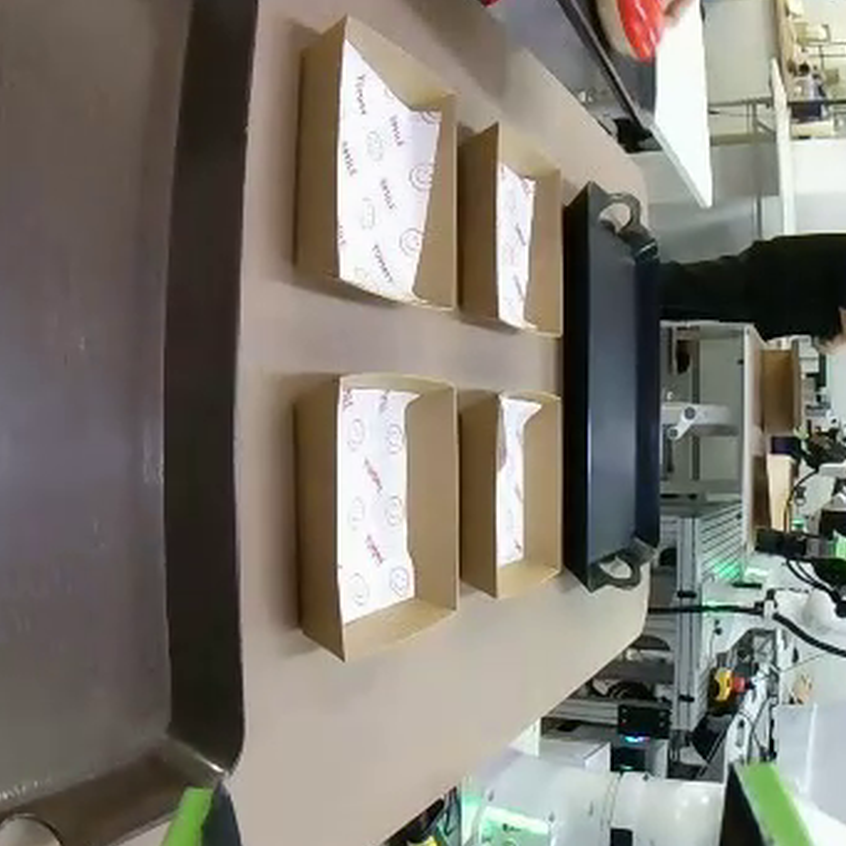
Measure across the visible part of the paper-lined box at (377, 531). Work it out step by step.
Real size: about 15.4 cm
Endpoints: (377, 375), (377, 648)
Apparent size = 648 - 375 = 273 px
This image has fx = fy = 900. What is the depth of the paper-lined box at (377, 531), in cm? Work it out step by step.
Distance from the camera = focal length * real size / apparent size = 900 * 15.4 / 273 = 50.8 cm
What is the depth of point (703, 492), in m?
2.810
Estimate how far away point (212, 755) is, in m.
0.366
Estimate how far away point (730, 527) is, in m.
2.684
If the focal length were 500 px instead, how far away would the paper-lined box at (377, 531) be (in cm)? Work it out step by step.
Distance from the camera = focal length * real size / apparent size = 500 * 15.4 / 273 = 28.2 cm
